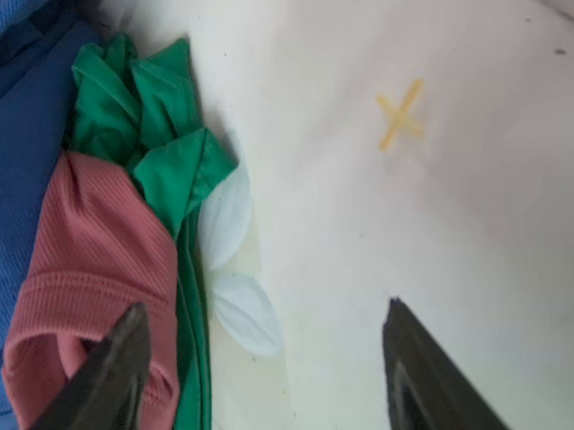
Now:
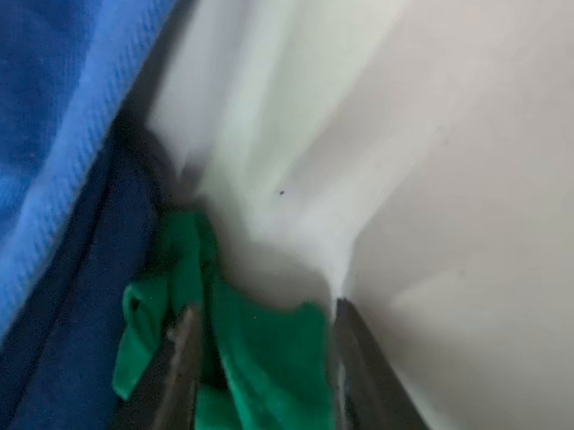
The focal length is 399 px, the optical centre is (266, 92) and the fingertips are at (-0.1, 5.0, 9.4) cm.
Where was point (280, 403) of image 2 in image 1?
[162, 73]
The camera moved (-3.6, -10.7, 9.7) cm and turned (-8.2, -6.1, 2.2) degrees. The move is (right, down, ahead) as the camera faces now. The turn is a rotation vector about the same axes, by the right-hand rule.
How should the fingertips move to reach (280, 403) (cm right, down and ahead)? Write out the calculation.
Match in image 1: (162, 73)
Lens distortion: small
With the camera's turn undone = (162, 73) rotated by (8.2, 6.1, -2.2) degrees = (203, 19)
Parallax in y = 19 - 403 = -384 px
Pixels from centre = 19 - 92 = -73 px
Depth = (focal length × move down - pixels from centre × move ahead) / parallax = (399 × (-10.7) - (-73) × 9.7) / (-384) = (-4269.3 - (-708.1)) / (-384) = -3561.2 / (-384) = 9.3 cm
Right of the camera ≈ 0.3 cm
Down from the camera ≈ 6.7 cm
Offset = (right, down, depth) - fingertips = (0.3, 6.7, 9.3) - (-0.1, 5.0, 9.4) = (0.4, 1.7, -0.1) cm
Is that point where the fingertips would close? maybe
